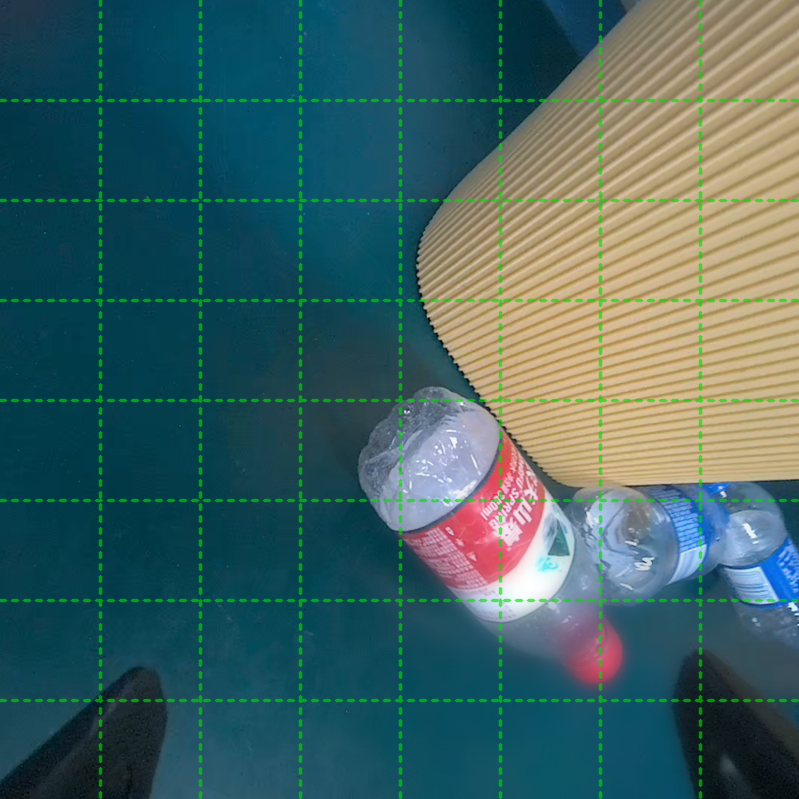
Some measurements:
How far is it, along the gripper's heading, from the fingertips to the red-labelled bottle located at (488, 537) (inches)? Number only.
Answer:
3.6
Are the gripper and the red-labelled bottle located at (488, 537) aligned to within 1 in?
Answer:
no
